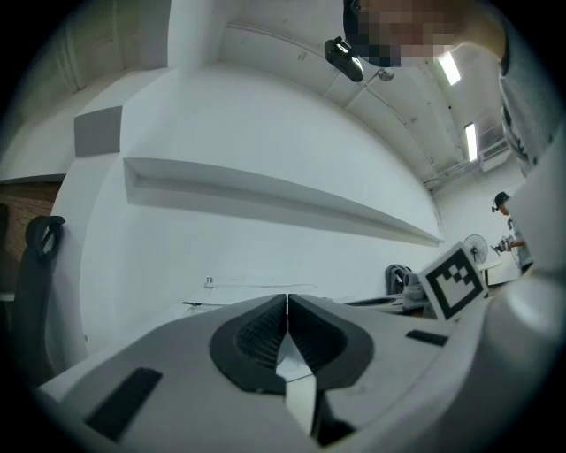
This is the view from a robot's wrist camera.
### What is the true 3D distance from point [313, 271] to point [326, 137]? Use mm. Leave out the unit.
956

### How much further away from here is point [378, 134] than point [286, 159]? Use mm. Leave out the unit.
1063

### Of the two, point [396, 203] and point [193, 205], which is closest to the camera?
point [193, 205]

### Need the closer of point [326, 137] and point [313, 271] to the camera.
point [313, 271]

### How far from the camera would you say point [286, 244] is? Use mm. Leave out the unit.
677

### Roughly how far is point [286, 159] from point [286, 244] in the actual scene? Use mm. Leave out the unit.
434

